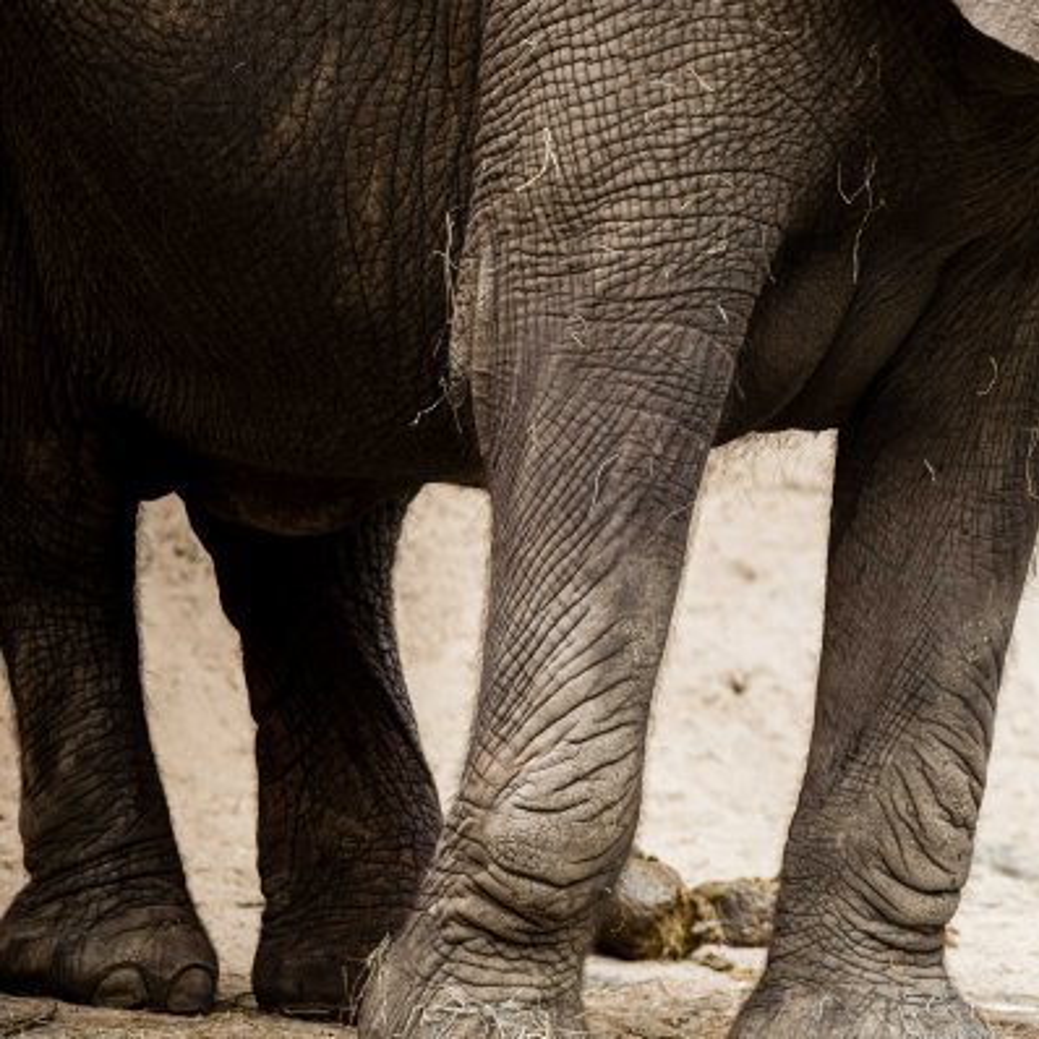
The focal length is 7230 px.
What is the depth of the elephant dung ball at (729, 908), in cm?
1873.4
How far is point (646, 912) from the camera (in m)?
17.859
